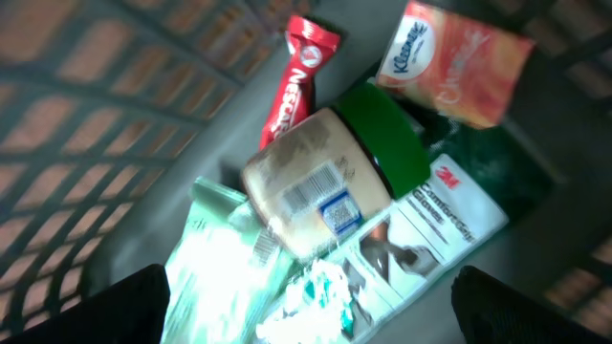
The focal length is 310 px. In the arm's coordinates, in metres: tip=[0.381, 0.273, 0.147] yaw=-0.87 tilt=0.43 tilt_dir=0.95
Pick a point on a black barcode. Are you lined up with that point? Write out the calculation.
Black barcode: pixel (313, 190)
Where the gripper would land: (319, 237)
Offset right in the picture ≈ -0.003 m
Offset up in the picture ≈ 0.023 m
Picture right, in the arm's axes = (cos(yaw), sin(yaw)) = (cos(-0.87), sin(-0.87)) = (0.645, -0.764)
Picture up, in the arm's axes = (-sin(yaw), cos(yaw)) = (0.764, 0.645)
Move = offset right × picture right + offset up × picture up = -0.003 × (0.645, -0.764) + 0.023 × (0.764, 0.645) = (0.016, 0.017) m
Goal = tip + move = (0.381, 0.273) + (0.016, 0.017) = (0.397, 0.290) m
Distance to move = √(0.016² + 0.017²) = 0.023 m
Lined up (within 0.02 m)? 0.023 ≥ 0.02, so no
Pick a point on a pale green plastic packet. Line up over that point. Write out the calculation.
Pale green plastic packet: pixel (228, 264)
Where the gripper would land: (319, 237)
Offset right in the picture ≈ -0.060 m
Offset up in the picture ≈ -0.028 m
Picture right, in the arm's axes = (cos(yaw), sin(yaw)) = (cos(-0.87), sin(-0.87)) = (0.645, -0.764)
Picture up, in the arm's axes = (-sin(yaw), cos(yaw)) = (0.764, 0.645)
Move = offset right × picture right + offset up × picture up = -0.060 × (0.645, -0.764) + (-0.028) × (0.764, 0.645) = (-0.060, 0.028) m
Goal = tip + move = (0.381, 0.273) + (-0.060, 0.028) = (0.321, 0.301) m
Distance to move = √((-0.060)² + 0.028²) = 0.066 m
Lined up already (within 0.02 m)? 0.066 ≥ 0.02, so no
